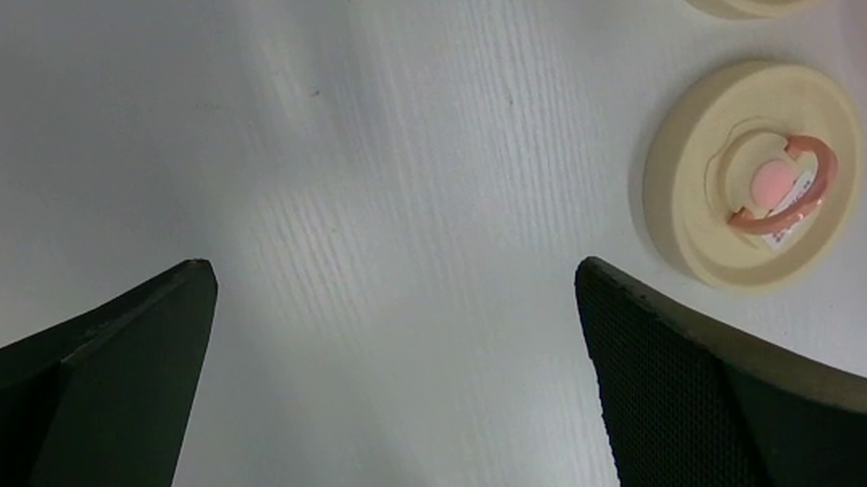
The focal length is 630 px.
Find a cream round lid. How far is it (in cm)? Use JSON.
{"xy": [754, 165], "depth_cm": 29.9}
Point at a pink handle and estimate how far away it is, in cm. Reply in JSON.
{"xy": [740, 221], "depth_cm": 30.2}
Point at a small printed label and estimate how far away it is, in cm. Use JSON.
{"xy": [798, 186], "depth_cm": 30.6}
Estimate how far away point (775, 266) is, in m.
0.321
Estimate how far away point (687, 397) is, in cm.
9.3
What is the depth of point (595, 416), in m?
0.329
